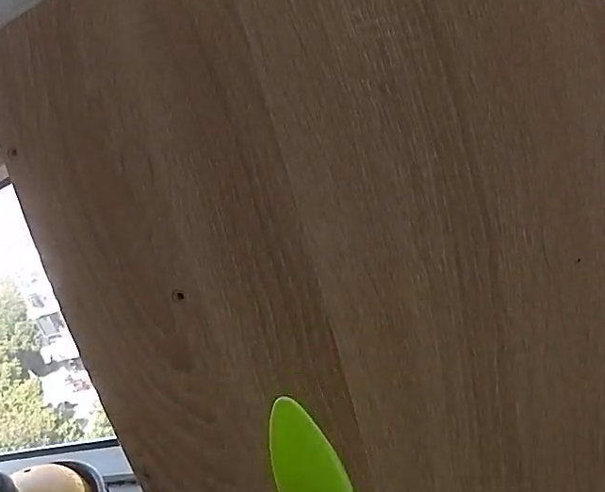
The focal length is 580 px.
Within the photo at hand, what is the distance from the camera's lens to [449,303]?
298 millimetres

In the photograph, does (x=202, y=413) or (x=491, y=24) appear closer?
(x=491, y=24)

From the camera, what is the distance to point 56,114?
316mm

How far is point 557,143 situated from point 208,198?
181mm

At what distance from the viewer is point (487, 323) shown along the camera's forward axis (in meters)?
0.295

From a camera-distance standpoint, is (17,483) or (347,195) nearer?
(347,195)

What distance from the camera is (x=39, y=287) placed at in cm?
50.5

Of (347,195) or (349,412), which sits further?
(349,412)

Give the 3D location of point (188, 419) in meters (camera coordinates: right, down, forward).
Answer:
(-0.074, 0.109, 0.354)

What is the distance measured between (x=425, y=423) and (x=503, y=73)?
0.654 ft

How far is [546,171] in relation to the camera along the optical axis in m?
0.269

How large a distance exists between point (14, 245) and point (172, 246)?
253mm

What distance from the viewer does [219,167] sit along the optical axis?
1.006 ft

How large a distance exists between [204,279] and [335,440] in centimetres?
12.5

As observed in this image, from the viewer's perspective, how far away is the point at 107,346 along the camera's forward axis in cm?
35.1

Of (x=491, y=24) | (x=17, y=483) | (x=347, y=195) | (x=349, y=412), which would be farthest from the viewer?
(x=17, y=483)

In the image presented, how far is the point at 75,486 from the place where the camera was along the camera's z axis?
14.97 inches

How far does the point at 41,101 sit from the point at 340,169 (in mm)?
179

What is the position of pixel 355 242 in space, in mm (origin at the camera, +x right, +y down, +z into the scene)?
(27, -2, 302)

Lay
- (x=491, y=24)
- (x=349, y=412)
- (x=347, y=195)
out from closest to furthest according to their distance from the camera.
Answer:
(x=491, y=24), (x=347, y=195), (x=349, y=412)

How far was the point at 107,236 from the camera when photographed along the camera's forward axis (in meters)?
0.330

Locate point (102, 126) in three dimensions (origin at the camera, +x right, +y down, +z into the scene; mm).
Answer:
(-111, -73, 313)

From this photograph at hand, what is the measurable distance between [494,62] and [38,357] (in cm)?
49.0
